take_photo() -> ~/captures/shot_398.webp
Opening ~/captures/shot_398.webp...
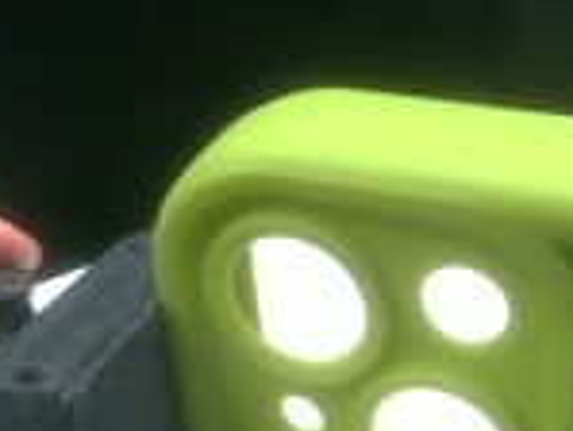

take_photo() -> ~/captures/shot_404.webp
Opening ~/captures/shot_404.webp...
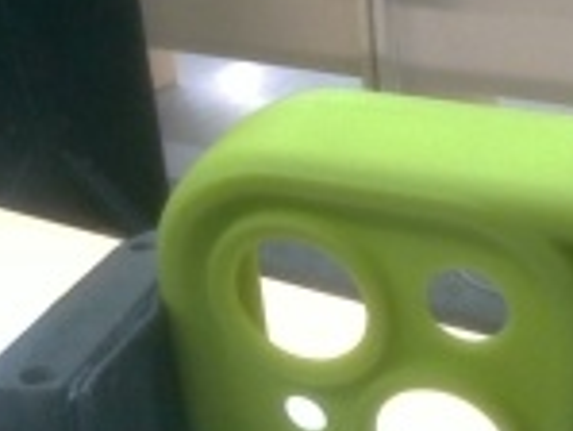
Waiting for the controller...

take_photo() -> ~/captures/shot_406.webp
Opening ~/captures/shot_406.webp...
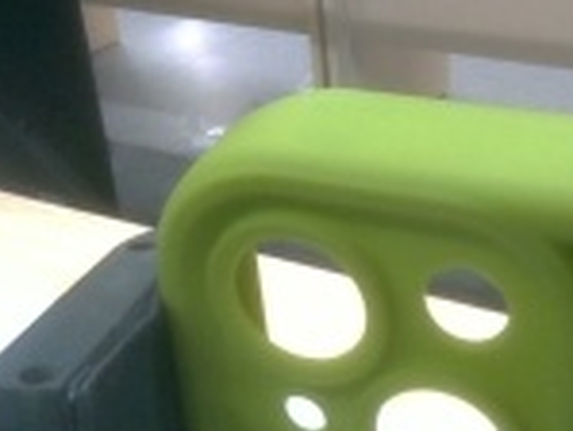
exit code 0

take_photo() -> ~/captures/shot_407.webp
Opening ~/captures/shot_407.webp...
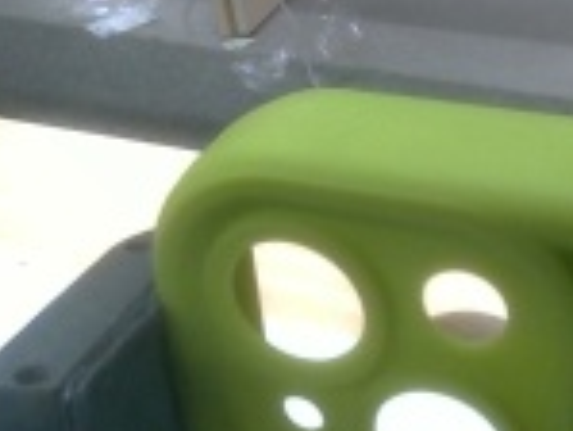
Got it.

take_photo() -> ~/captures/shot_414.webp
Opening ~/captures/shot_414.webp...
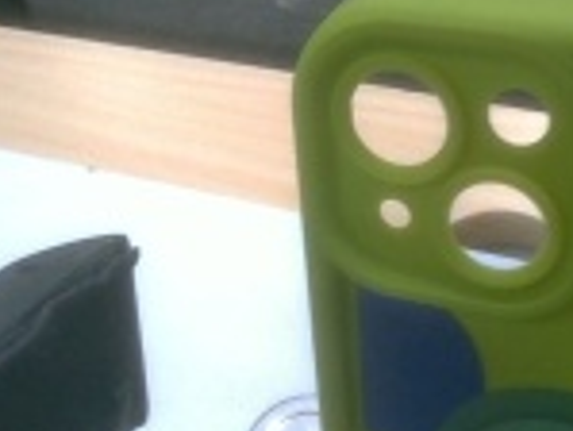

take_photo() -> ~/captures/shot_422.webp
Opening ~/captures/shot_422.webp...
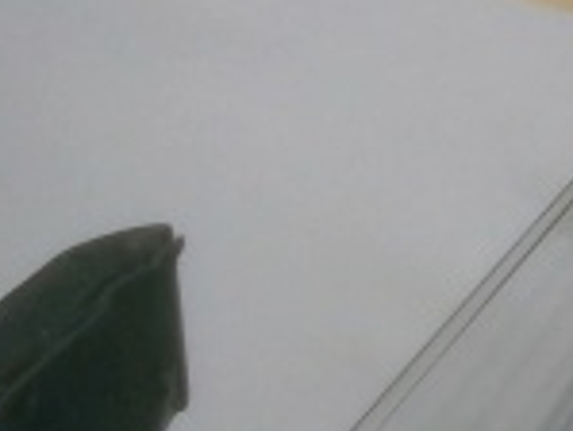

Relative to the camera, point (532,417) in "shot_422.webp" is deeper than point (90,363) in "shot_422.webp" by fifteen centimetres.
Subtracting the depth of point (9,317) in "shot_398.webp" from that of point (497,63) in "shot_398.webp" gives one hundred twenty-eight centimetres.
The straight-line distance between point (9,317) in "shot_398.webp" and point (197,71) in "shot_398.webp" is seventy-eight centimetres.
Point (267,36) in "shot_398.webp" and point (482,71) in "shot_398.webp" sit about fifty-four centimetres from each other.
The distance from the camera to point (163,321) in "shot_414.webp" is twenty-eight centimetres.
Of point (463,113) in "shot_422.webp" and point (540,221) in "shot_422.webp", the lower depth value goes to point (540,221) in "shot_422.webp".
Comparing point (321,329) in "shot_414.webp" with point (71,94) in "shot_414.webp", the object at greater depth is point (71,94) in "shot_414.webp".
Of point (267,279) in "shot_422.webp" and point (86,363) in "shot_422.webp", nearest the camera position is point (86,363) in "shot_422.webp".
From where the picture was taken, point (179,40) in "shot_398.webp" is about ninety-three centimetres away.
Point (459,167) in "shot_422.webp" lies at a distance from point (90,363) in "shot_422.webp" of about twenty-six centimetres.
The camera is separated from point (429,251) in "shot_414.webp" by eleven centimetres.
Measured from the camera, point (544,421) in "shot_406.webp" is six centimetres away.
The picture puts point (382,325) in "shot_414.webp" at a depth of twelve centimetres.
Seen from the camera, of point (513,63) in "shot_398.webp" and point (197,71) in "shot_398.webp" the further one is point (513,63) in "shot_398.webp".
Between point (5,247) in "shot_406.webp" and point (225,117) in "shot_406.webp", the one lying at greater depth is point (225,117) in "shot_406.webp".
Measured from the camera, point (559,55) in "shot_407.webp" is one hundred sixty-two centimetres away.
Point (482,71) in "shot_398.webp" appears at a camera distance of one hundred forty-four centimetres.
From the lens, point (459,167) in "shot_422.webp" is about thirty-two centimetres away.
